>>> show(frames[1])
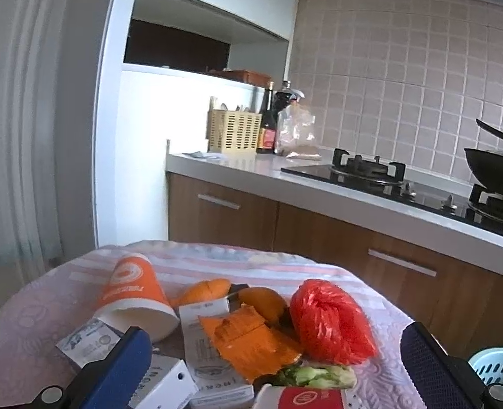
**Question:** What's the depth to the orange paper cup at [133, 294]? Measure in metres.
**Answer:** 0.302 meters.

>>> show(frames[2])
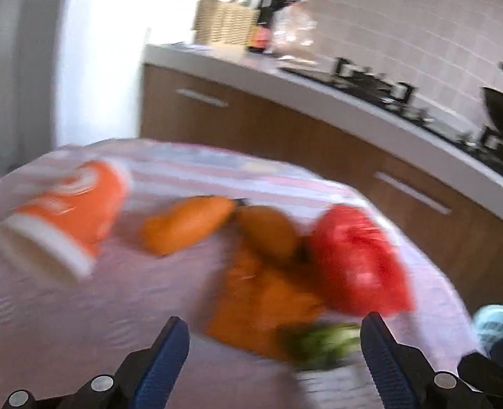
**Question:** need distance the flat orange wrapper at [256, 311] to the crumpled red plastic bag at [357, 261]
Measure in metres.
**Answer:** 0.090 meters.

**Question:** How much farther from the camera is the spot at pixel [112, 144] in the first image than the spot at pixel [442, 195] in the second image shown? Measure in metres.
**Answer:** 0.295 meters.

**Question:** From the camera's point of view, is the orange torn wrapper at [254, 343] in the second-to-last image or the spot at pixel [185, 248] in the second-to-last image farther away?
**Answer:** The spot at pixel [185, 248] in the second-to-last image.

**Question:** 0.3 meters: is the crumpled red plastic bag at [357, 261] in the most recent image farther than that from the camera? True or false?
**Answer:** False.

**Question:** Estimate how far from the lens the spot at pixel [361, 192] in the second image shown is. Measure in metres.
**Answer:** 0.543 meters.

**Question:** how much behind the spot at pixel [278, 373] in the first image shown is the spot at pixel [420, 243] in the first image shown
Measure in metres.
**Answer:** 0.248 meters.

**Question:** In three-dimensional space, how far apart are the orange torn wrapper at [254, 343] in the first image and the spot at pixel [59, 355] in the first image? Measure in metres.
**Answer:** 0.213 meters.

